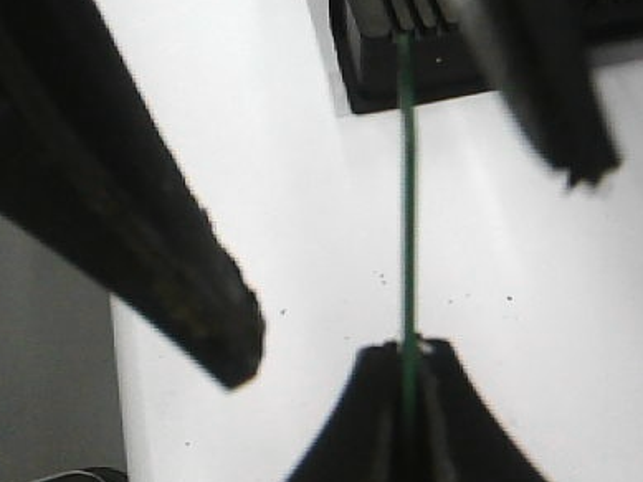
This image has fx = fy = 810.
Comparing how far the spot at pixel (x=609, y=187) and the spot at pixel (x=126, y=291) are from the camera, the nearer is the spot at pixel (x=126, y=291).
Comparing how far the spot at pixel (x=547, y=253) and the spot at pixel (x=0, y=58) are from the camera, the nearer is the spot at pixel (x=0, y=58).
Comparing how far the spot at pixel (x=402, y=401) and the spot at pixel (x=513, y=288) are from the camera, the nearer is the spot at pixel (x=402, y=401).
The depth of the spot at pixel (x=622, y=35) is 347 mm.
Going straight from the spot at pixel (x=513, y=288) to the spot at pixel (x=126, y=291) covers 226 mm.
